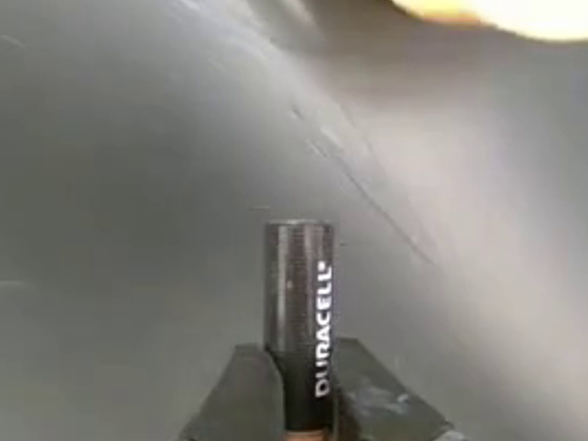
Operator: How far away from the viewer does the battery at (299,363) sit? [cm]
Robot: 9.6
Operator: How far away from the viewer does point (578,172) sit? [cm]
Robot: 20.3
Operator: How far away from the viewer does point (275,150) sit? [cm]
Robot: 19.4
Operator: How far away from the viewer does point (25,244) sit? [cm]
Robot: 18.8
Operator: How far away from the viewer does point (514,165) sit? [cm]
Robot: 20.1
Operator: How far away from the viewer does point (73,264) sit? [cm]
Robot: 19.2
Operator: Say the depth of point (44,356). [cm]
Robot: 19.5
